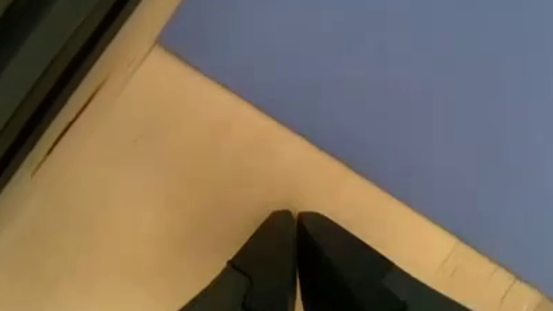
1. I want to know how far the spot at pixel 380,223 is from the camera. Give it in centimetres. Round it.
Roughly 10 cm from the viewpoint.
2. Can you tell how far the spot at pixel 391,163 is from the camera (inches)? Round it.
The depth is 4 in.
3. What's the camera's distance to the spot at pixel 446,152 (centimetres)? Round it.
The spot at pixel 446,152 sits about 10 cm away.
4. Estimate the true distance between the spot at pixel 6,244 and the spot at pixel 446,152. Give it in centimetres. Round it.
roughly 10 cm
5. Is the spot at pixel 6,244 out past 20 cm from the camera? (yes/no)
no
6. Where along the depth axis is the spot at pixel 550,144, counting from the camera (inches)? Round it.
It's 4 in away.
